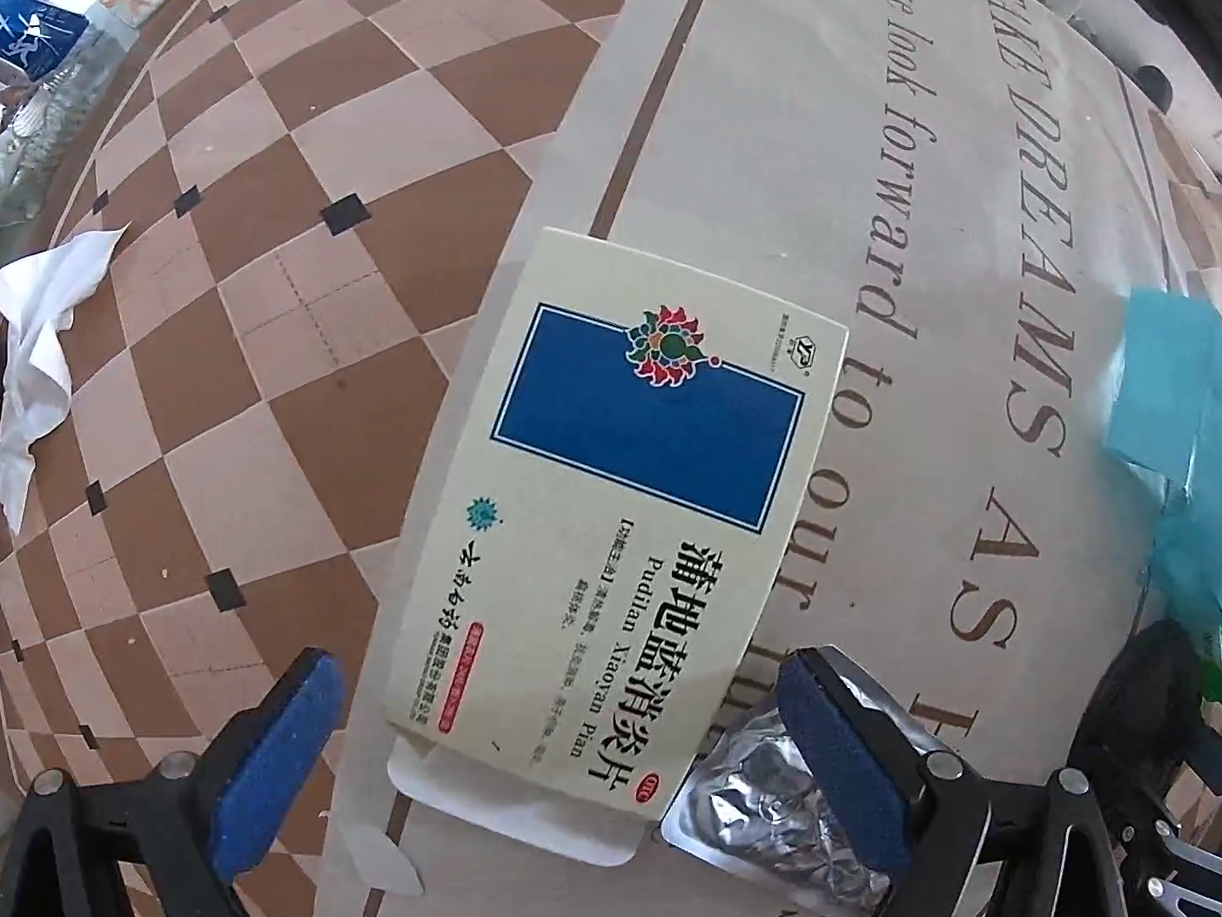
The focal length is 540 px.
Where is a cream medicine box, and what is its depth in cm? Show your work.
Pixel: (624, 507)
Edges: (448, 463), (771, 585)
Size in the image = sqrt((771 - 448)^2 + (585 - 463)^2) = 345 px
Actual size: about 6.4 cm
Depth = focal length * actual size / size in the image = 540 * 6.4 / 345 = 10.0 cm
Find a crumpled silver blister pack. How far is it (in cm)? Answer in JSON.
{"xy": [781, 812], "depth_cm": 9.9}
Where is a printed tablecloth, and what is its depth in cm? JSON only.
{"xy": [946, 272], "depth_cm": 10.1}
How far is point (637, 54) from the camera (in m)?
0.11
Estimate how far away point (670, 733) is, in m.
0.09
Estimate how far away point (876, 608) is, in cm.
10.5
